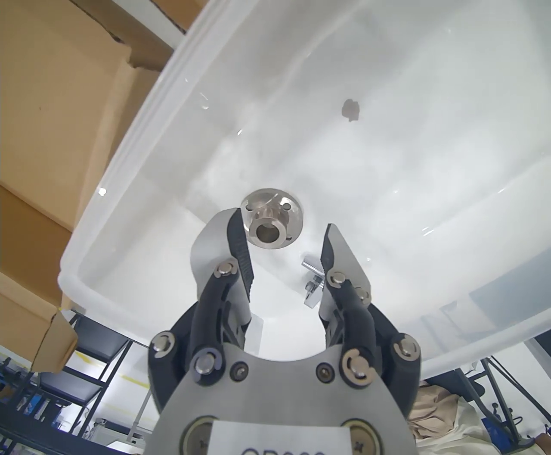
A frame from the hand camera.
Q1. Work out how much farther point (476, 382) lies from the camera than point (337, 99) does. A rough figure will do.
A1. 731 mm.

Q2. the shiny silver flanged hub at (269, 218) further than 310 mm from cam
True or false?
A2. False.

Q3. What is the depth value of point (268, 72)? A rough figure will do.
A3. 120 mm.

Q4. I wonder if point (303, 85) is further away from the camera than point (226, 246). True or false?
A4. True.

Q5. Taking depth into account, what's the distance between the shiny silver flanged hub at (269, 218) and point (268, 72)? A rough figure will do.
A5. 93 mm.

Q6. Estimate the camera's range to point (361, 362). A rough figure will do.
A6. 59 mm.

